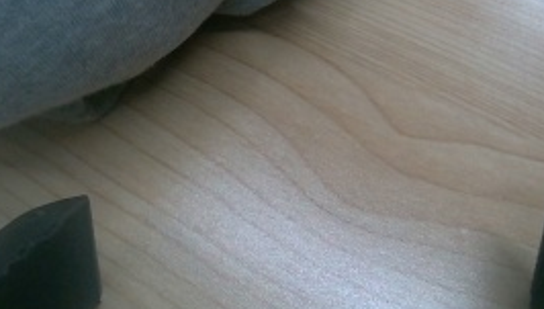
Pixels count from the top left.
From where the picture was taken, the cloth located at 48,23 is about 7.9 cm away.
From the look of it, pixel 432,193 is 10.6 cm from the camera.
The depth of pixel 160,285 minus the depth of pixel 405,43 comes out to -3.4 cm.
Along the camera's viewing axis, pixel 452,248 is 9.9 cm out.
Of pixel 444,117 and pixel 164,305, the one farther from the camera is pixel 444,117.
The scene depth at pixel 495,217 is 10.3 cm.
